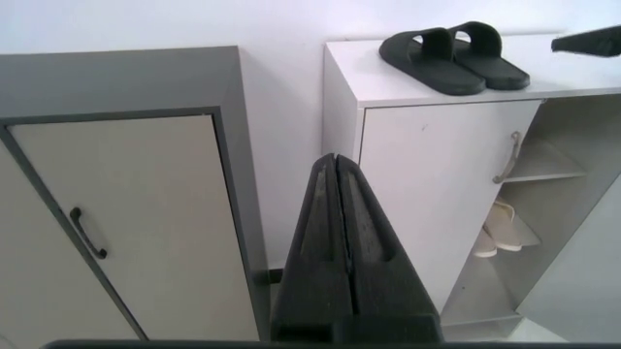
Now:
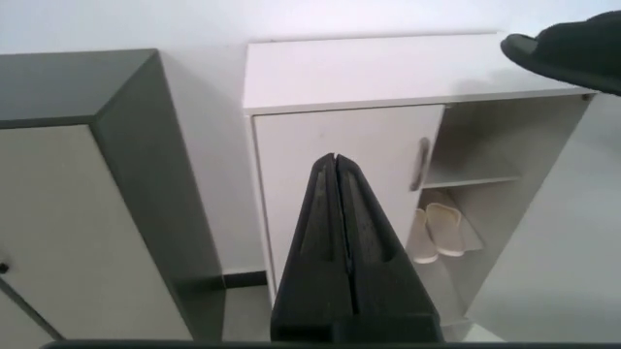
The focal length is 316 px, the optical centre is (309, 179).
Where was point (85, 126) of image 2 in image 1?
[209, 117]
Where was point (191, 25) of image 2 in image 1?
[273, 23]
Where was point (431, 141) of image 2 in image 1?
[522, 135]
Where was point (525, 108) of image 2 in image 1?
[593, 106]
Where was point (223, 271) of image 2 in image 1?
[269, 266]
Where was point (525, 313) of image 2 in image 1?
[583, 307]
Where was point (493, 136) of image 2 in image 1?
[552, 134]
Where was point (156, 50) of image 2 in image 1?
[237, 47]
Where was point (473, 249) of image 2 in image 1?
[529, 245]
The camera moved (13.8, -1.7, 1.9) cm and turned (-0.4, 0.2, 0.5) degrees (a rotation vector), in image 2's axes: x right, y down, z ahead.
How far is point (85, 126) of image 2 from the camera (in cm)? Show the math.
In image 1: (209, 117)
Lens distortion: small
Without the rotation = (209, 117) rotated by (0.4, -0.2, -0.5) degrees = (207, 116)
Disparity in x = 207 - 85 = 122 px
Pixels from centre = 207 - 309 = -102 px
Depth = (focal length × move right - pixels from centre × move ahead) / disparity = (316 × 13.8 - (-102) × 1.9) / 122 = (4360.8 - (-193.8)) / 122 = 4554.6 / 122 = 37.3 cm
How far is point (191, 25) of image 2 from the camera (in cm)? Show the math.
In image 1: (273, 23)
Lens distortion: small
Without the rotation = (273, 23) rotated by (0.4, -0.2, -0.5) degrees = (270, 21)
Disparity in x = 270 - 191 = 79 px
Pixels from centre = 270 - 309 = -39 px
Depth = (focal length × move right - pixels from centre × move ahead) / disparity = (316 × 13.8 - (-39) × 1.9) / 79 = (4360.8 - (-74.1)) / 79 = 4434.9 / 79 = 56.1 cm
